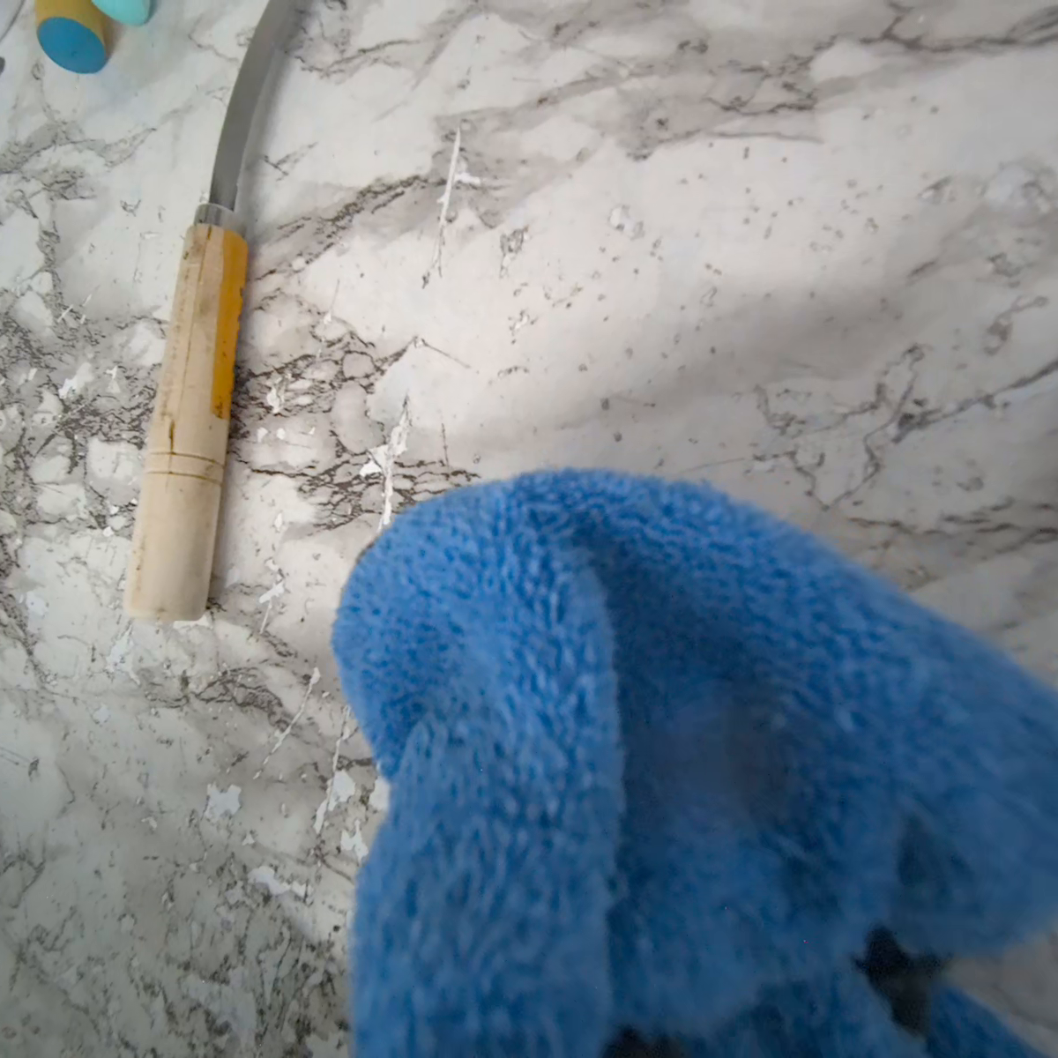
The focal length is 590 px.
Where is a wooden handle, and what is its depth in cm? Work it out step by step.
Position in the image: (175, 534)
Opposite edges: (163, 621), (218, 226)
Span in pixels = sqrt((218 - 163)^2 + (621 - 226)^2) = 399 px
True span: about 12.6 cm
Depth = focal length * true span / span in pixels = 590 * 12.6 / 399 = 18.6 cm
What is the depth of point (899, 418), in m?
0.131
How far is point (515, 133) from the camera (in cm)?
18.2
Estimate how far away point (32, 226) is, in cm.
28.4
